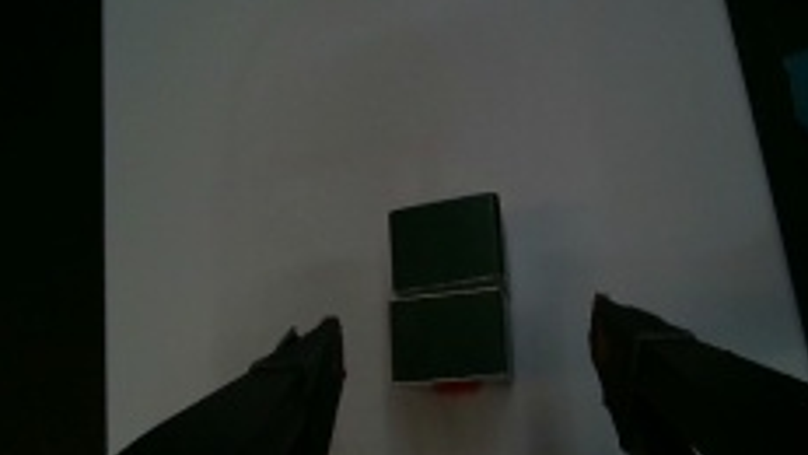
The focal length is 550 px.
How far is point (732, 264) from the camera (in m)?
0.185
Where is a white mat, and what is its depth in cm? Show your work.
Position in the image: (407, 68)
Edges: (106, 269), (785, 269)
Apparent size = 785 − 106 = 679 px
Actual size ≈ 25.9 cm
Distance from the camera = focal length × actual size / apparent size = 550 × 25.9 / 679 = 21.0 cm
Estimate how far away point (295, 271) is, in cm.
21.3
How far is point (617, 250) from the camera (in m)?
0.193
